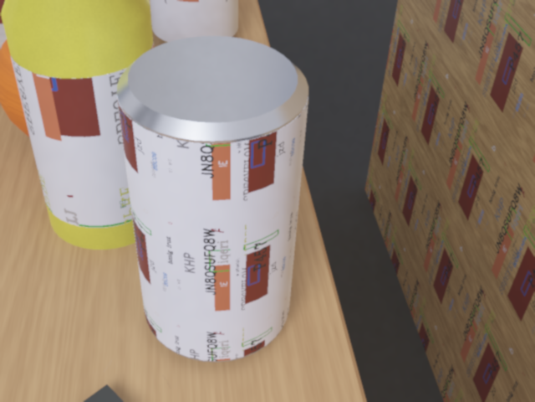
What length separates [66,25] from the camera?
0.839ft

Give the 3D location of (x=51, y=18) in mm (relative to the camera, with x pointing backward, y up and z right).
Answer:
(-255, 70, -84)

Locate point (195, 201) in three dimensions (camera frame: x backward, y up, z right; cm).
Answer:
(-22.0, 0.0, -2.4)

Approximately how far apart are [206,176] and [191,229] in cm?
2.5

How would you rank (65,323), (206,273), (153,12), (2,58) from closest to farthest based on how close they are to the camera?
(206,273) → (65,323) → (2,58) → (153,12)

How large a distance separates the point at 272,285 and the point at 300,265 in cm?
6.9

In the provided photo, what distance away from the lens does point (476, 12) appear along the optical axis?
2.939 feet

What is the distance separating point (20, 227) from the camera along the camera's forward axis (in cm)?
34.1

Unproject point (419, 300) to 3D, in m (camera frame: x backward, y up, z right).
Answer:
(-1.186, -0.178, 0.273)

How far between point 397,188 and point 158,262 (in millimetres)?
1067

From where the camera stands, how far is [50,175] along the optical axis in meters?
0.307

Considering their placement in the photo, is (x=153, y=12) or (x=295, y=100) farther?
(x=153, y=12)

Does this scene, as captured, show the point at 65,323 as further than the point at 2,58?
No

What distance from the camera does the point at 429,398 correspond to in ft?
3.599

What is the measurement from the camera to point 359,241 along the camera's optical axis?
1.375 m

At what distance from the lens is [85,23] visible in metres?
0.257

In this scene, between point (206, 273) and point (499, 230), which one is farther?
point (499, 230)

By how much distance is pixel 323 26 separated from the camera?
212.4 cm

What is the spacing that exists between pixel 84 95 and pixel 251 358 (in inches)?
5.18

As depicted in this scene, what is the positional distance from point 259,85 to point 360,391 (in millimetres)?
136

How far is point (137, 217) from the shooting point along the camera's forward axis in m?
0.245

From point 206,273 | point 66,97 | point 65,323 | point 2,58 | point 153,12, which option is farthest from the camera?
point 153,12

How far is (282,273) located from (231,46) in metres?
0.090
